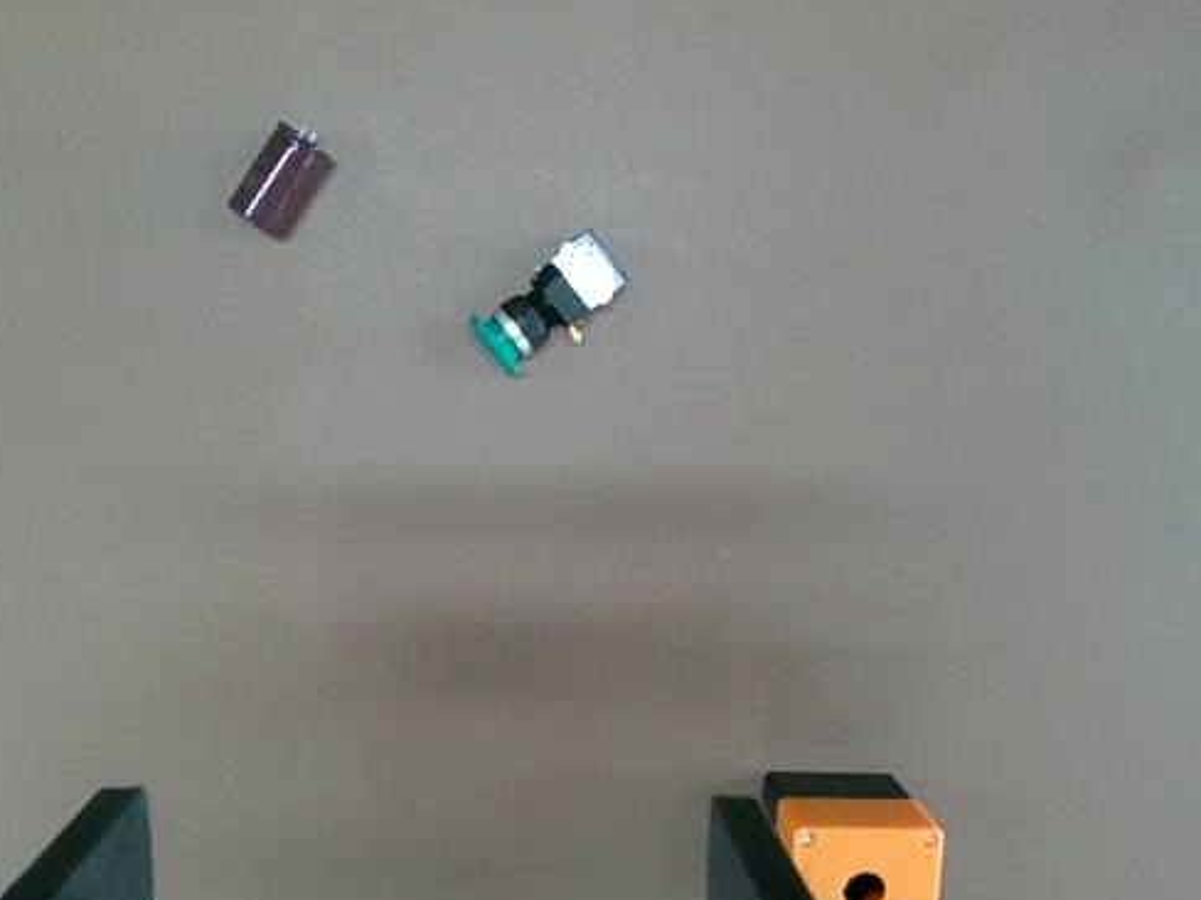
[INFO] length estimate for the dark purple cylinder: 53 millimetres
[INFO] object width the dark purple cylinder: 32 millimetres
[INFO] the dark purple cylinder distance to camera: 479 millimetres
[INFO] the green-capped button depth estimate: 490 millimetres
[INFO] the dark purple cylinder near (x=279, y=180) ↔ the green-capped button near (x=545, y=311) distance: 149 millimetres
